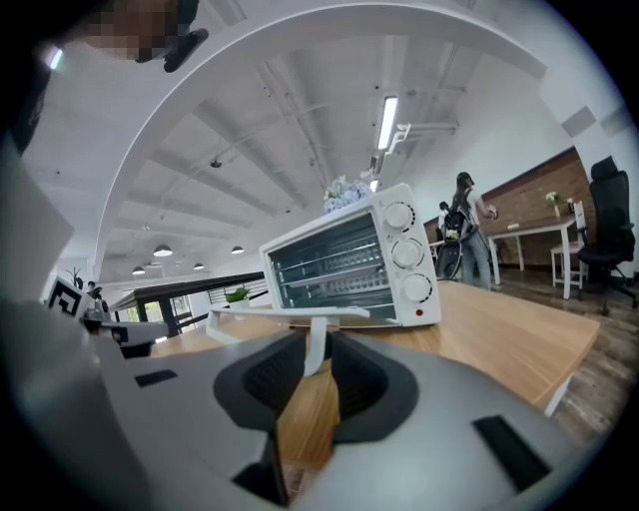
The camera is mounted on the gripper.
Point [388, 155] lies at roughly 281.6 centimeters from the camera.
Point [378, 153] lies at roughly 268.4 centimeters from the camera.
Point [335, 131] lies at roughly 263.1 centimeters from the camera.
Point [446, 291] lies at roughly 38.0 centimeters from the camera.
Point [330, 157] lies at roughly 350.6 centimeters from the camera.
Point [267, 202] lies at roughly 546.1 centimeters from the camera.
